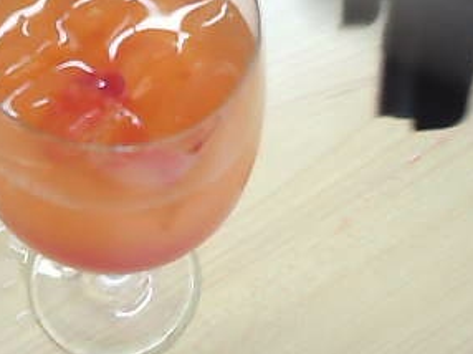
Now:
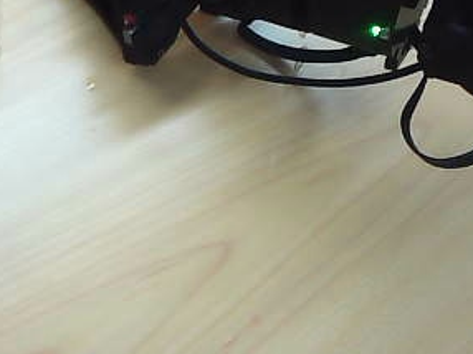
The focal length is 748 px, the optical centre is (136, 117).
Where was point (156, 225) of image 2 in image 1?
[341, 52]
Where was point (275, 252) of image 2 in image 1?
hidden
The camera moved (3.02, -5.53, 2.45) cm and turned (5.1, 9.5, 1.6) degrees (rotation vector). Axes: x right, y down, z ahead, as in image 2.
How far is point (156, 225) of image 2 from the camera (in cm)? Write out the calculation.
Match in image 1: (341, 52)
Lens distortion: small
Without the rotation = (341, 52) rotated by (-5.1, -9.5, -1.6) degrees = (211, 116)
Disparity in y = 116 - 225 = -109 px
Pixels from centre = 116 - 117 = -1 px
Depth = (focal length × move down - pixels from centre × move ahead) / disparity = (748 × (-5.53) - (-1) × 2.45) / (-109) = (-4136.44 - (-2.45)) / (-109) = -4133.99 / (-109) = 37.9 cm
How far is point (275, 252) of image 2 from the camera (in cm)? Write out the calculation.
Match in image 1: hidden, so can't triangulate
Estimated depth ≈ 38.2 cm
